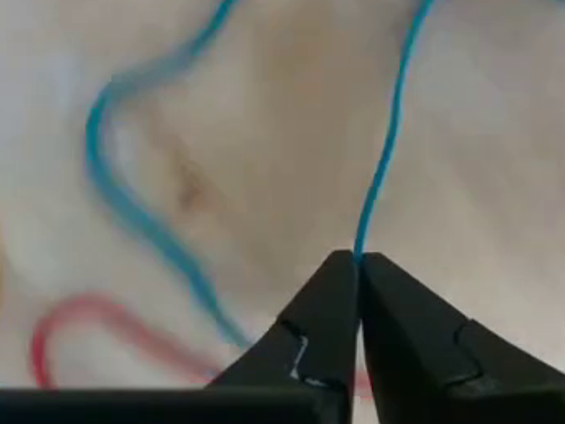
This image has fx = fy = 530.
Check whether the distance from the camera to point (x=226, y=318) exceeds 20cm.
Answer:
No.
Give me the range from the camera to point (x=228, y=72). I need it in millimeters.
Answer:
110mm.
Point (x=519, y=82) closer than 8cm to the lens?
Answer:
No.
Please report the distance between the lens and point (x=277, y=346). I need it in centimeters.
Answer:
6.9cm.
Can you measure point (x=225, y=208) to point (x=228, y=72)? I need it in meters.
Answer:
0.029m.
